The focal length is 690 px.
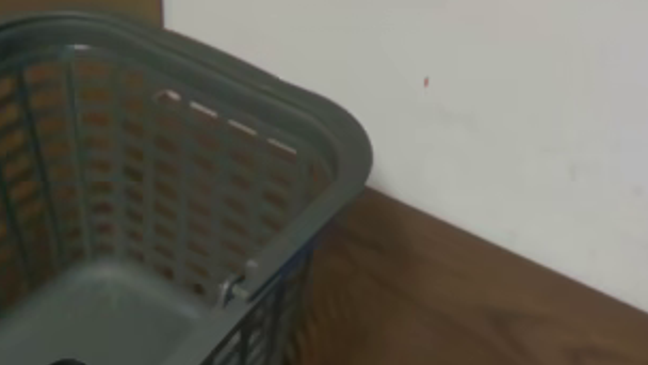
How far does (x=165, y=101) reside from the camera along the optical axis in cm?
55.0

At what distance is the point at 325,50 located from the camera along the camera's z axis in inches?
30.32

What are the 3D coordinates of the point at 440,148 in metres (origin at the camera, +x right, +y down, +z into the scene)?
(0.131, -0.038, 0.762)

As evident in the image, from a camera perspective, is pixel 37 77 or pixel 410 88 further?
pixel 410 88

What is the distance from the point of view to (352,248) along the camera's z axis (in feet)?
2.525

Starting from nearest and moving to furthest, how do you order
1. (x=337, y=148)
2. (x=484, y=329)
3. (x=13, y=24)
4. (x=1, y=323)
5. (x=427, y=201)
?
(x=337, y=148), (x=13, y=24), (x=1, y=323), (x=484, y=329), (x=427, y=201)

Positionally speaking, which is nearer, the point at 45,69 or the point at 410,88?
the point at 45,69

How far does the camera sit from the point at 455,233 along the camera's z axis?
799mm

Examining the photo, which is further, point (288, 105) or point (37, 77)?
point (37, 77)

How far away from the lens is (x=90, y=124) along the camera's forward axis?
0.603m

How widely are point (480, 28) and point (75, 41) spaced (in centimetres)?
35.6

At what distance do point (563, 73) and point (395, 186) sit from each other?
265mm

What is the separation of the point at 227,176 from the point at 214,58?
9.4 centimetres

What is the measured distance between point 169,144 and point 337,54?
0.249m

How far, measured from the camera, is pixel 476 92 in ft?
2.283

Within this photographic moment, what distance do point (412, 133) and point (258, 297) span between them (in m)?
0.433

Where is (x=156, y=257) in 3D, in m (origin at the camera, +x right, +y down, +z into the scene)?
(-0.152, 0.069, 0.674)

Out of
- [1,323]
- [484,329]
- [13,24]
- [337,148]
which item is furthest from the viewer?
[484,329]

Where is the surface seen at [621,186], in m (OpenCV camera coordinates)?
(0.300, 0.005, 0.665)

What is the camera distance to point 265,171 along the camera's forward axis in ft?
1.728

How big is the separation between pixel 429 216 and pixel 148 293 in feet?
1.062

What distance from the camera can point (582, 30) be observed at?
1.967 ft

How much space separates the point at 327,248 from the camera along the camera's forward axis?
0.767 m
